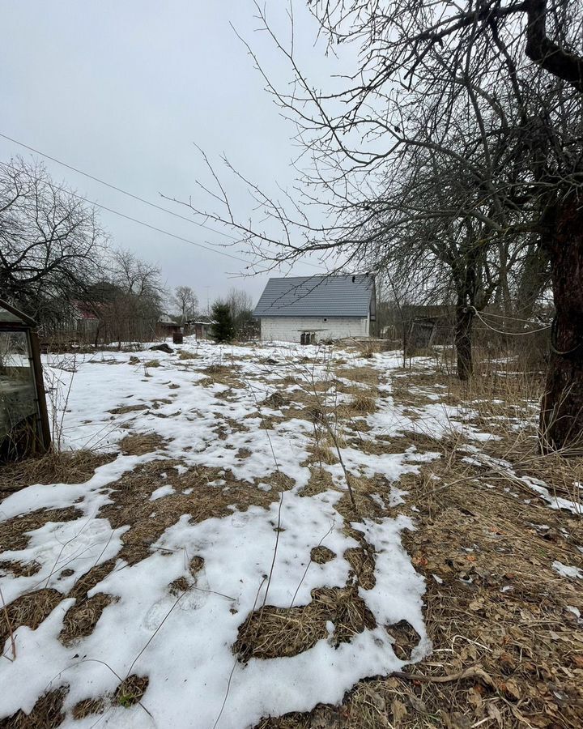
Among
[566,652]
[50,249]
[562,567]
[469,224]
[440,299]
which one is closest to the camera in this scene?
[566,652]

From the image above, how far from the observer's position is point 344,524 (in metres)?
1.93

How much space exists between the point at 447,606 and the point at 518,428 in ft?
9.80

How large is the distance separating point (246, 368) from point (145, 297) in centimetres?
2109

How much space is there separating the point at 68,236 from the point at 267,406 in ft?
38.7

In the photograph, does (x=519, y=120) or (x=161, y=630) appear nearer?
(x=161, y=630)

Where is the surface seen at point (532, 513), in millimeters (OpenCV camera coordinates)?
(1716, 1058, 2033)

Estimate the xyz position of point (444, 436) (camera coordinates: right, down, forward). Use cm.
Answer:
(175, 82, 326)

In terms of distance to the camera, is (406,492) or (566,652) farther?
(406,492)

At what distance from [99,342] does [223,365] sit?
8.05 metres

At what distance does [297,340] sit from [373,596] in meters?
22.7

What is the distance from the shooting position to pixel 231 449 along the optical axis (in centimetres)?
305

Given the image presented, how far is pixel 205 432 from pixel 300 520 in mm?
1901

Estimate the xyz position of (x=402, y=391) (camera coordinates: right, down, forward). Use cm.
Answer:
(222, 54, 573)

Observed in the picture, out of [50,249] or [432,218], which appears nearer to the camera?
[432,218]

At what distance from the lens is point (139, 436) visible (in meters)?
3.21

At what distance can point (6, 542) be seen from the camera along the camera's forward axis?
5.52ft

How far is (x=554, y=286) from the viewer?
2.71 m

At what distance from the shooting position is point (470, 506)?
2127 mm

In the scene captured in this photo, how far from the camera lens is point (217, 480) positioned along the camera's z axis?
2434 mm

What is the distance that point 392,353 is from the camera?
13297mm

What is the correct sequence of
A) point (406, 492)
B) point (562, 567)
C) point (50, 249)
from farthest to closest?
1. point (50, 249)
2. point (406, 492)
3. point (562, 567)

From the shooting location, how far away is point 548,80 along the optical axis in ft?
9.18
